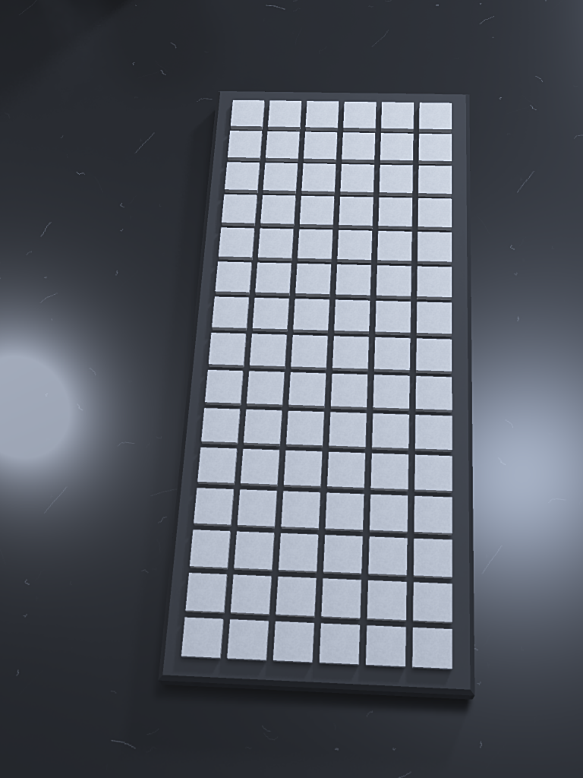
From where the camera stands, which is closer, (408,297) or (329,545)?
(329,545)

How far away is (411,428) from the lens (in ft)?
1.681

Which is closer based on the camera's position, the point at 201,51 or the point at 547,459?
the point at 547,459

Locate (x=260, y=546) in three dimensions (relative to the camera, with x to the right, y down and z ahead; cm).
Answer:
(-1.3, 6.7, 49.1)

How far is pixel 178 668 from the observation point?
0.474 metres

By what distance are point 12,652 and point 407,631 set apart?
170 millimetres

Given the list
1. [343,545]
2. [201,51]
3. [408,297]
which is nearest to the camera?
[343,545]

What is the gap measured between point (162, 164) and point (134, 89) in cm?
5.2

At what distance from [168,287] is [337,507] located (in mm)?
145

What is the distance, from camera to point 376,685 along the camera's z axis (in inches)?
18.43

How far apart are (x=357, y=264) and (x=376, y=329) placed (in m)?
0.038

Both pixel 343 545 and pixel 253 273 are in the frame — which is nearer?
pixel 343 545

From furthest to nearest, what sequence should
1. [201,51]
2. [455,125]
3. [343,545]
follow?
[201,51] → [455,125] → [343,545]

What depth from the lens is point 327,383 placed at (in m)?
0.523

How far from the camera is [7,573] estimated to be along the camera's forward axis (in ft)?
1.670

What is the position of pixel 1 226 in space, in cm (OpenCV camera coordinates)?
(-14.7, -8.3, 58.3)

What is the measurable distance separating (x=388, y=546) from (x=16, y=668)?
16.8cm

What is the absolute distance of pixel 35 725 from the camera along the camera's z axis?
48.2cm

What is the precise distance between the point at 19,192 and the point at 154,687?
26.4 centimetres

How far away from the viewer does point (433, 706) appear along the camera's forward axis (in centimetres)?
47.7

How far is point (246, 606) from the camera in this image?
0.481 metres

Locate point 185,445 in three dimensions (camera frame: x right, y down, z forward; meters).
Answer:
(-0.047, 0.025, 0.515)

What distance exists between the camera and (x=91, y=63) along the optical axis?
62.3cm
